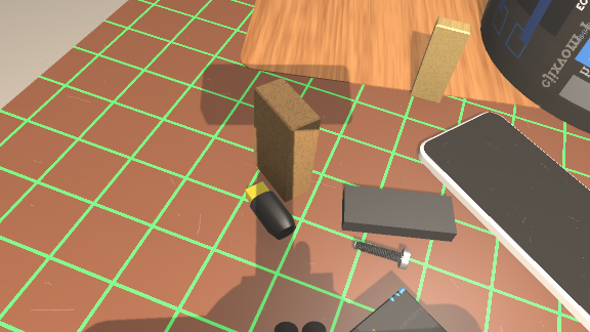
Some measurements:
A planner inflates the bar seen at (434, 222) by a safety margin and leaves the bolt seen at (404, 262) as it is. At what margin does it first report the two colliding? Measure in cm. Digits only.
0.9
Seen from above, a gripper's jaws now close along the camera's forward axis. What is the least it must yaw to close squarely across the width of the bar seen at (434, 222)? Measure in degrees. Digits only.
5
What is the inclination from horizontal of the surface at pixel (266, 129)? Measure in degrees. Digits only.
90
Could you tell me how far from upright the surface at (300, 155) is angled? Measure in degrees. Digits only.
0
